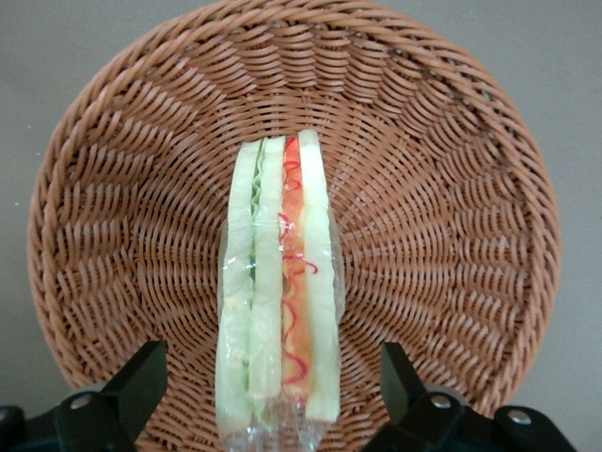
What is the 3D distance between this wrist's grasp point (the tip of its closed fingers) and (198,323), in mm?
107

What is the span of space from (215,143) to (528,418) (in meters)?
0.206

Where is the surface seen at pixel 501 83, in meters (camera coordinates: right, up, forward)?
(0.129, 0.096, 0.235)

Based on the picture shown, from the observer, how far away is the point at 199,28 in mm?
175

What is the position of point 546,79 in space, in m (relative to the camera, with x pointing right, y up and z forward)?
(0.157, 0.098, 0.235)

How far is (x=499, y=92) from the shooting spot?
0.589 ft

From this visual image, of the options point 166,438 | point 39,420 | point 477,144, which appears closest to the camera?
point 39,420

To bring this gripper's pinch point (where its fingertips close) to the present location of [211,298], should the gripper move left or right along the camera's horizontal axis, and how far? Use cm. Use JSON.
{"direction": "left", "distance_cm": 5.0}

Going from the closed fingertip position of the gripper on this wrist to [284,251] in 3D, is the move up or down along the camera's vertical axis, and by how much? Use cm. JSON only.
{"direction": "up", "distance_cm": 4.3}

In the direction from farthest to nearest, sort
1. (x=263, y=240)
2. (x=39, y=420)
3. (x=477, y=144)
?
(x=477, y=144)
(x=263, y=240)
(x=39, y=420)

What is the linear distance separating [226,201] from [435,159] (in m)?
0.136

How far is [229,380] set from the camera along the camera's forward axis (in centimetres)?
13.7

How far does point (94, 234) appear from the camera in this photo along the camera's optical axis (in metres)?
0.220

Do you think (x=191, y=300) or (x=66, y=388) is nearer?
(x=191, y=300)

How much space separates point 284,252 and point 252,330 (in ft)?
0.119

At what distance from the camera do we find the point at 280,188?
0.177 m

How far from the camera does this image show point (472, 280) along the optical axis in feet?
0.763

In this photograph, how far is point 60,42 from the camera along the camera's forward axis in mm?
230

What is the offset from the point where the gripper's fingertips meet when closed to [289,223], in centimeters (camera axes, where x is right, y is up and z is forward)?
(0.6, 5.6, 0.4)

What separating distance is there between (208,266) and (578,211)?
257 mm

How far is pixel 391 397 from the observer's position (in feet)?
0.419

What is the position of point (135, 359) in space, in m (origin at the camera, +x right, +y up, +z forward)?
(-0.060, -0.046, 0.130)

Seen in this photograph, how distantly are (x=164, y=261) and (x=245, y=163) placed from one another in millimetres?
99

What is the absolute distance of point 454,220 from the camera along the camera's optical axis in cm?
23.6

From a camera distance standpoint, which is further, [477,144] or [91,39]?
[91,39]

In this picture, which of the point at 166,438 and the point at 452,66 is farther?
the point at 166,438

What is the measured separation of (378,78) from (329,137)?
45mm
